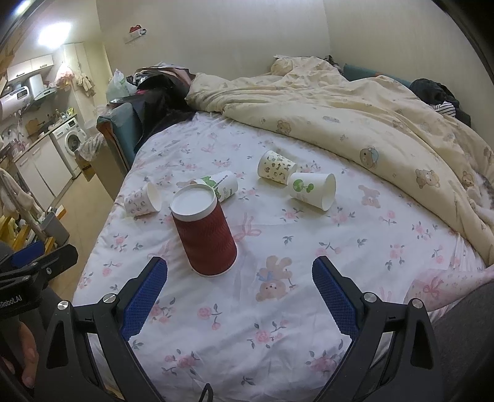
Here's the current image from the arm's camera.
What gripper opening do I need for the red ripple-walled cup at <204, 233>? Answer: 6.6 cm
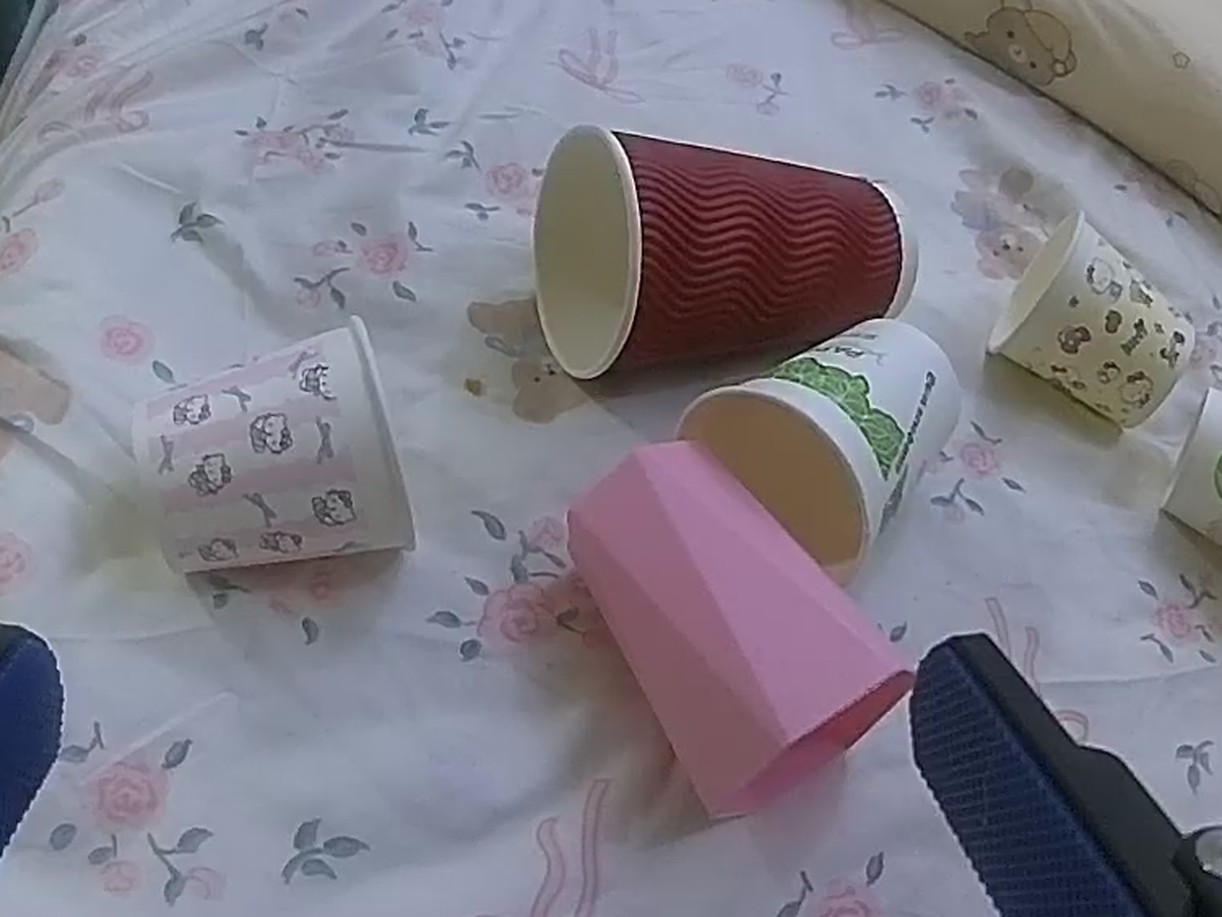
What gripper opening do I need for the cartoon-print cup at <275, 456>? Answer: 6.8 cm
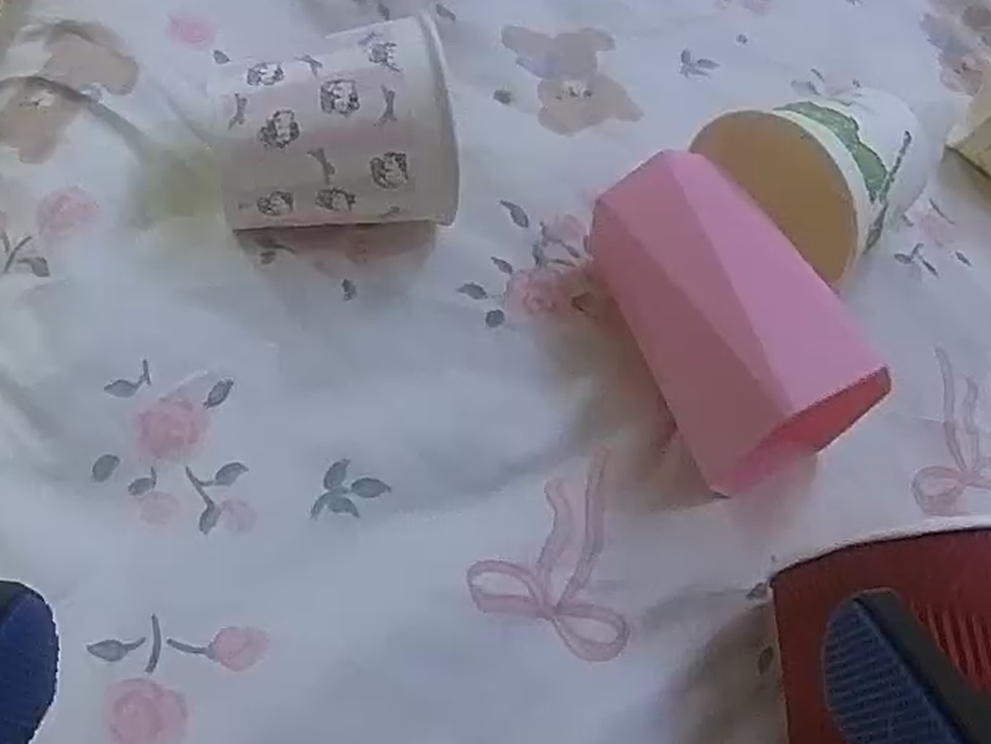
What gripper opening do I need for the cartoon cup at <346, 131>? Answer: 6.9 cm
